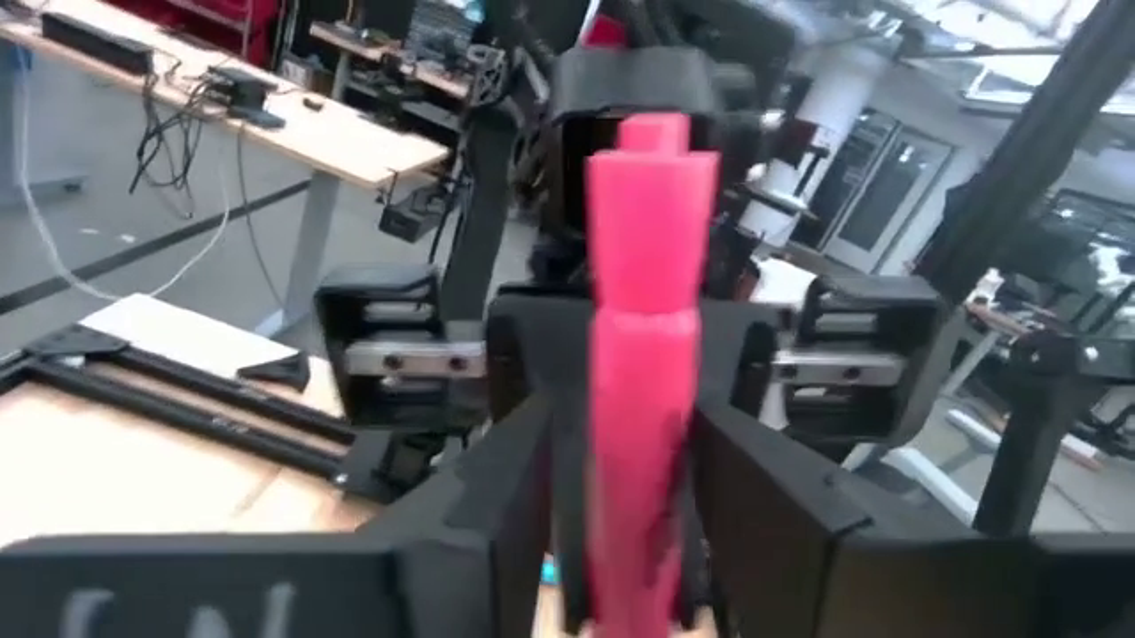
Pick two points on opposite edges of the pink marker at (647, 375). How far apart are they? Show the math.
Real span: about 1.7 cm
Edge pixels: (591, 375), (696, 375)
Span in pixels = 696 - 591 = 105 px
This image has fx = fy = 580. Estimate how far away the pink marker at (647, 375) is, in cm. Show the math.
Distance = focal length * real span / span in pixels = 580 * 1.7 / 105 = 9.4 cm
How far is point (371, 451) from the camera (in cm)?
58.6
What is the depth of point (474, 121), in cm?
48.9
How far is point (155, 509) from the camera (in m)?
0.476
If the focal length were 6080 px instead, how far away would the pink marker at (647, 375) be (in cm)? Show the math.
Distance = focal length * real span / span in pixels = 6080 * 1.7 / 105 = 98.4 cm
